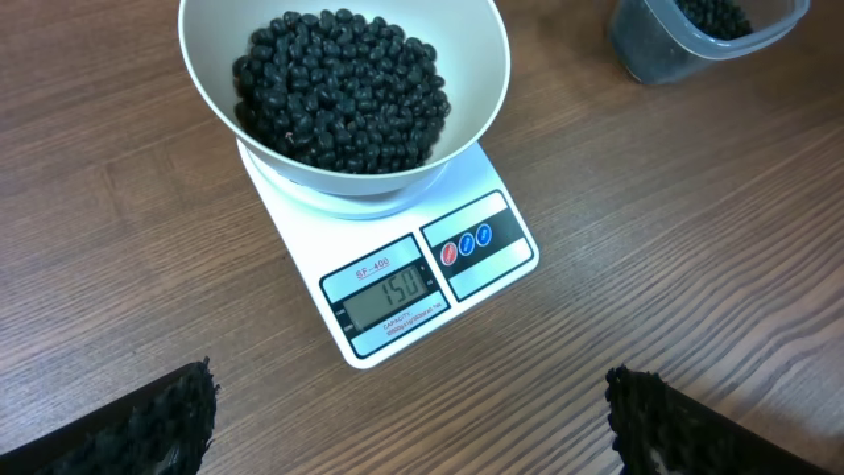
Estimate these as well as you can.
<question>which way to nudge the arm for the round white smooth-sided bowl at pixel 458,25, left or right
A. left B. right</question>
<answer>B</answer>
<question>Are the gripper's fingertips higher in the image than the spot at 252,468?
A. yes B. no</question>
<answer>A</answer>
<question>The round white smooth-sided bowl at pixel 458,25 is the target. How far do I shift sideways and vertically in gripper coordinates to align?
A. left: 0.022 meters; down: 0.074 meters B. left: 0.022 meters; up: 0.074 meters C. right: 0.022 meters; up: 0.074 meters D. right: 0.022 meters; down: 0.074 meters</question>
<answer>C</answer>
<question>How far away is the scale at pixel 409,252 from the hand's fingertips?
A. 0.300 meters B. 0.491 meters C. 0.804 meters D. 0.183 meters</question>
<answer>D</answer>
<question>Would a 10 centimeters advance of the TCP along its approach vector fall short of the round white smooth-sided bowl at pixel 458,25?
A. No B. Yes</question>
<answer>B</answer>
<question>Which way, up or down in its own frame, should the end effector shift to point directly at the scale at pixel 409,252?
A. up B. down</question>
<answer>B</answer>
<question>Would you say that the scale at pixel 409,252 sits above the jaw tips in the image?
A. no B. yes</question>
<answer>B</answer>
